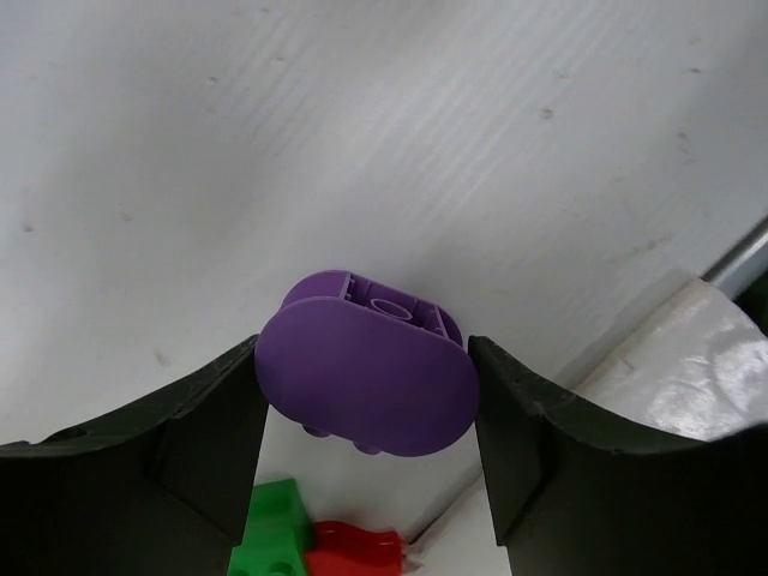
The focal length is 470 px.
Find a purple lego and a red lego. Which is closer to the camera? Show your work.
Purple lego: pixel (364, 363), depth ≈ 11.8 cm
Red lego: pixel (348, 551), depth ≈ 16.9 cm
Compare the depths: 11.8 < 16.9
Answer: purple lego
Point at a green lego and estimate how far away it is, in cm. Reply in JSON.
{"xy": [279, 537], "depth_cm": 16.0}
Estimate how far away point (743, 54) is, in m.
0.13
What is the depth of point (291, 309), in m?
0.12
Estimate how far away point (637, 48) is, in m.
0.13
